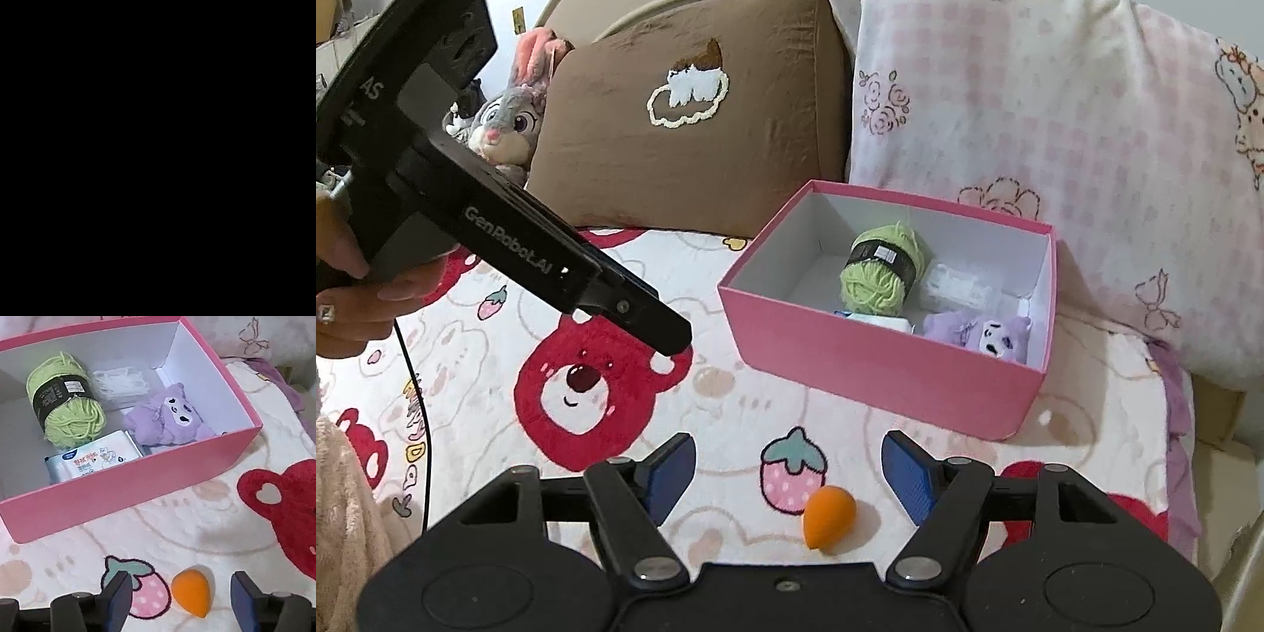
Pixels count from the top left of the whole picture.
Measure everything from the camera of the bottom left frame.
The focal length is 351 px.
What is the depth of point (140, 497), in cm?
36.0
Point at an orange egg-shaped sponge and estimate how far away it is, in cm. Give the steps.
Location: (192, 596)
Edges: (176, 574), (210, 608)
Size in the image = √((210 - 176)² + (608 - 574)²) = 48 px
Real size ≈ 4.8 cm
Distance from the camera = focal length · real size / size in the image = 351 · 4.8 / 48 = 35.1 cm
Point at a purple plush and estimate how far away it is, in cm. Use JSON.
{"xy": [170, 421], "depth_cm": 39.3}
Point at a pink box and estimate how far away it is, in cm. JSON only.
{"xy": [128, 486], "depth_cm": 31.8}
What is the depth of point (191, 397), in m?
0.43
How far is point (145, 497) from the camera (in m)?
0.37
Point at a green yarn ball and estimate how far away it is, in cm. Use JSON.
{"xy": [66, 405], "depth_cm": 32.1}
